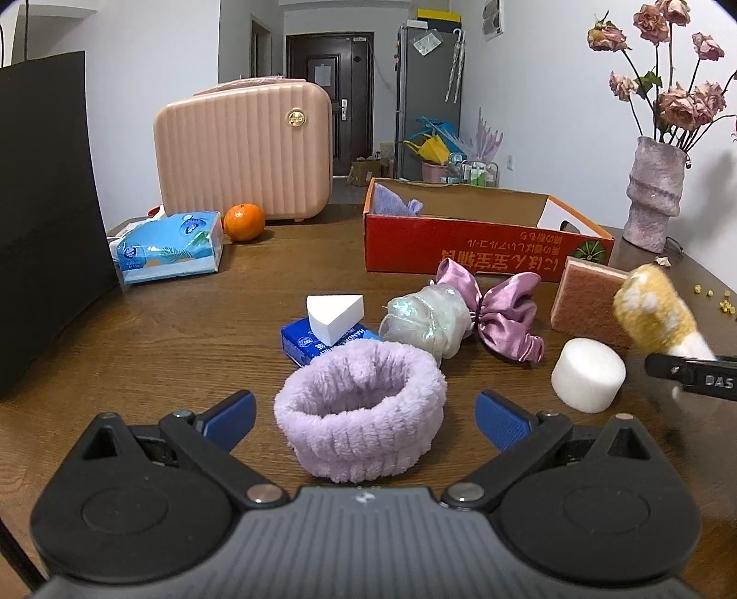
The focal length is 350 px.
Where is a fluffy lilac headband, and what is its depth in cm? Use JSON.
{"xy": [359, 417], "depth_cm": 16.2}
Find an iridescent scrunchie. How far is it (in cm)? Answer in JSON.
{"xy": [425, 317], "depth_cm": 24.1}
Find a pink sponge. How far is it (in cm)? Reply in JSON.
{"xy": [587, 302], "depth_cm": 28.3}
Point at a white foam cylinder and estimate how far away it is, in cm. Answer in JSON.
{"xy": [587, 379], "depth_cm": 20.7}
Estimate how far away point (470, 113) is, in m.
2.405
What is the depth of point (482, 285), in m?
0.388
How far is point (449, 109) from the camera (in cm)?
265.9
